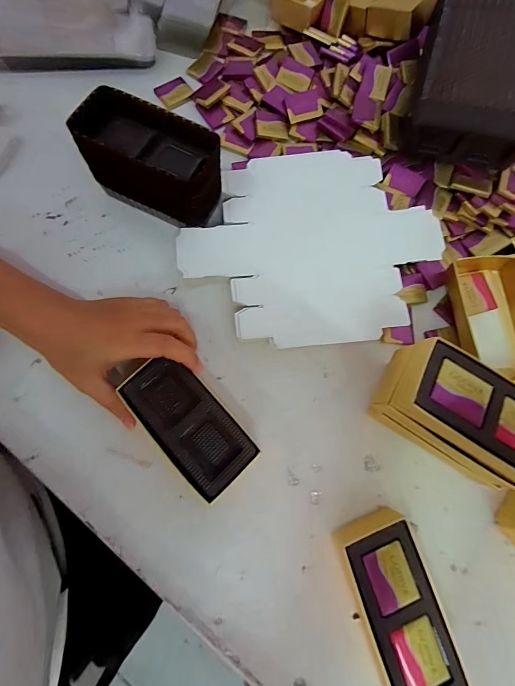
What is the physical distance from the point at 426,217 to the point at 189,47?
354mm

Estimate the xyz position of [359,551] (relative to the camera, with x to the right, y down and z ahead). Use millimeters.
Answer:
(76, 150, 279)

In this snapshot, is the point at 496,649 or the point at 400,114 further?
the point at 400,114

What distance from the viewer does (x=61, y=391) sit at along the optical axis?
1.001 ft

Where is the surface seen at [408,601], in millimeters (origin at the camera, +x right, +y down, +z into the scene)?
(110, 182, 278)

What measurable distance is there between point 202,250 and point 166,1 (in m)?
0.314

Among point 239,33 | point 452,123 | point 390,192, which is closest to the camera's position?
point 452,123

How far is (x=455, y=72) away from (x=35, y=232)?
17.35 inches

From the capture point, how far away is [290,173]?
324 millimetres

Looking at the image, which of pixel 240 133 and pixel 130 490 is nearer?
pixel 130 490

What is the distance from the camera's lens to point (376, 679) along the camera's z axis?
0.960 ft

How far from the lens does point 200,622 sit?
291mm

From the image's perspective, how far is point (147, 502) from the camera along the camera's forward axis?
0.299 meters

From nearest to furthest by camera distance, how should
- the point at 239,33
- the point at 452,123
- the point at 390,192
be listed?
the point at 452,123 < the point at 390,192 < the point at 239,33

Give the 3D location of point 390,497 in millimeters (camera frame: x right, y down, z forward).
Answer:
(115, 129, 316)

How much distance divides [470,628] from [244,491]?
8.20 inches

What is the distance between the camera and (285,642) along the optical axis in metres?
0.294

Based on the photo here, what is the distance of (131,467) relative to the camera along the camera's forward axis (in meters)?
0.301

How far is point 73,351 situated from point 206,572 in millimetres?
202

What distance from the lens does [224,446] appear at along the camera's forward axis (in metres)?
0.280

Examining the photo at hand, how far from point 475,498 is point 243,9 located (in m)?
0.624

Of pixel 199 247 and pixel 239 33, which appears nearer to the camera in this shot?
pixel 199 247

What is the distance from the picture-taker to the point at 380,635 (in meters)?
0.277
